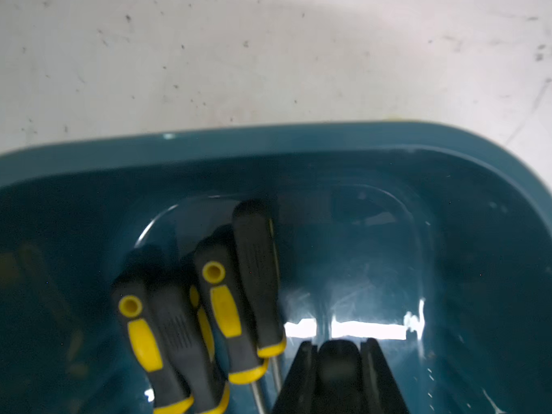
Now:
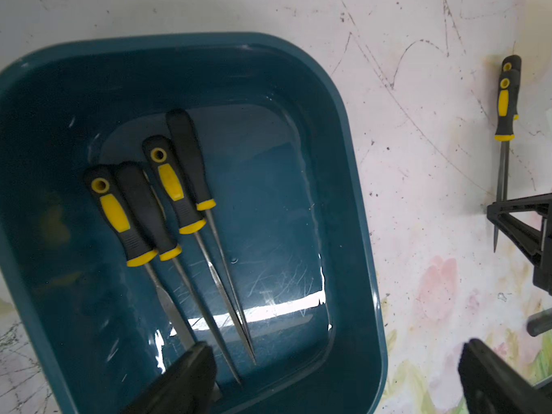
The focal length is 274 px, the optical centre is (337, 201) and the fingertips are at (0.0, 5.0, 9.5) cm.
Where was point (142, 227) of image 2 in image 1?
[179, 368]
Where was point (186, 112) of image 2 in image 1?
[266, 205]
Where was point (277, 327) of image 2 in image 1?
out of view
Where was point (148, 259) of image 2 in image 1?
[182, 409]
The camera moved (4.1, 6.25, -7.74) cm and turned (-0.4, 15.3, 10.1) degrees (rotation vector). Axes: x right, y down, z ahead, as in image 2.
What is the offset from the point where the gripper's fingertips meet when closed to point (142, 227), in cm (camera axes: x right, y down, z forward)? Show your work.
Same point in image 1: (179, 368)
Lens distortion: small
Corrected for the turn = (179, 368) rotated by (0.4, -15.3, -10.1) degrees = (105, 437)
Shift in y = 437 - 227 = 210 px
Pixels from centre = 437 - 201 = 236 px
Depth = (focal length * move down - pixels from centre * move ahead) / shift = (274 * 6.25 - 236 * (-7.74)) / 210 = (1712.5 - (-1826.64)) / 210 = 3539.14 / 210 = 16.9 cm
Right of the camera = (x - centre x) * depth / focal length = (142 - 337) * 16.9 / 274 = -12.0 cm
Down from the camera = (y - centre y) * depth / focal length = (227 - 201) * 16.9 / 274 = 1.6 cm
Offset = (right, down, depth) - fingertips = (-12.0, 1.6, 16.9) - (0.0, 5.0, 9.5) = (-12.0, -3.4, 7.4) cm
Between the fingers? no
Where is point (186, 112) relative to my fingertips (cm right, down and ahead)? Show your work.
Same point in image 1: (266, 205)
Lens distortion: small
Corrected for the turn = (266, 205) rotated by (0.4, -15.3, -10.1) degrees = (182, 224)
Shift in y = 224 - 112 = 112 px
Pixels from centre = 224 - 201 = 23 px
Depth = (focal length * move down - pixels from centre * move ahead) / shift = (274 * 6.25 - 23 * (-7.74)) / 112 = (1712.5 - (-178.02)) / 112 = 1890.52 / 112 = 16.9 cm
Right of the camera ≈ -9.4 cm
Down from the camera ≈ -5.2 cm
Offset = (right, down, depth) - fingertips = (-9.4, -5.2, 16.9) - (0.0, 5.0, 9.5) = (-9.4, -10.2, 7.4) cm
Between the fingers? no
